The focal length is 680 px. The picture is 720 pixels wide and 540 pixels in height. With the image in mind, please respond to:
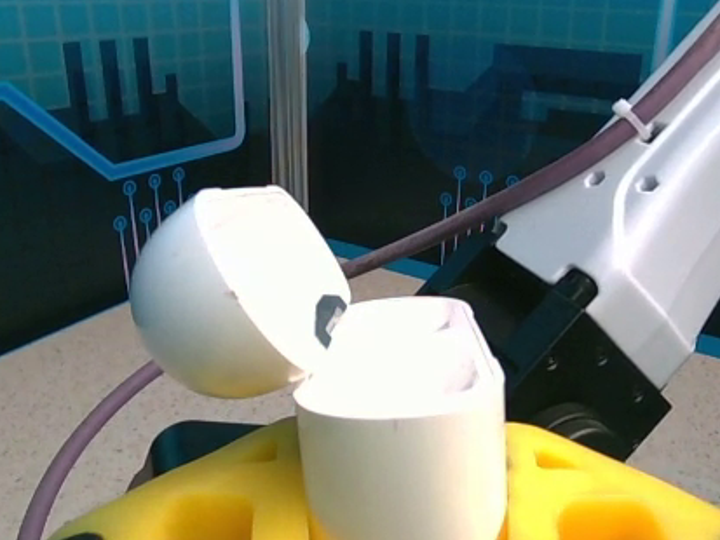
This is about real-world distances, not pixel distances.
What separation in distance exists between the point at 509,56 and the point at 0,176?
0.561 metres

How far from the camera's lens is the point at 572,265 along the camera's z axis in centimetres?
19.6

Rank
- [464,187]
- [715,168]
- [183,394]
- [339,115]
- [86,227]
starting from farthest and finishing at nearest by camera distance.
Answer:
[339,115] → [464,187] → [86,227] → [183,394] → [715,168]

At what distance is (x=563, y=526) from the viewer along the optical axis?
0.068m

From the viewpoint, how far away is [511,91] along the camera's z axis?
2.581 feet

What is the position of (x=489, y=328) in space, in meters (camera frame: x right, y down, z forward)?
(0.039, 0.018, 0.207)

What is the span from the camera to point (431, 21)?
2.676 ft

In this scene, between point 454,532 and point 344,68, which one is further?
point 344,68

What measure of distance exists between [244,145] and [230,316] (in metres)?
0.914

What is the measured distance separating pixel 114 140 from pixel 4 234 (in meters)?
0.156

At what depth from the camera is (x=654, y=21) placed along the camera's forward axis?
67.1 cm

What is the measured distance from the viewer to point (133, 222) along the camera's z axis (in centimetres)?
82.8

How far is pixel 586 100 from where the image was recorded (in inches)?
29.10

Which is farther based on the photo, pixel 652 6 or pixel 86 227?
pixel 86 227

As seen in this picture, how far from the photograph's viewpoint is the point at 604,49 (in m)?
0.710

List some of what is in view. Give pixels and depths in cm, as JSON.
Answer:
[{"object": "white charging case", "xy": [403, 469], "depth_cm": 6.1}]

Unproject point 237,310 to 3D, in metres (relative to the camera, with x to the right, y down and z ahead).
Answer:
(-0.011, 0.004, 0.062)

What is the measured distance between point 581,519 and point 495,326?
0.139 meters
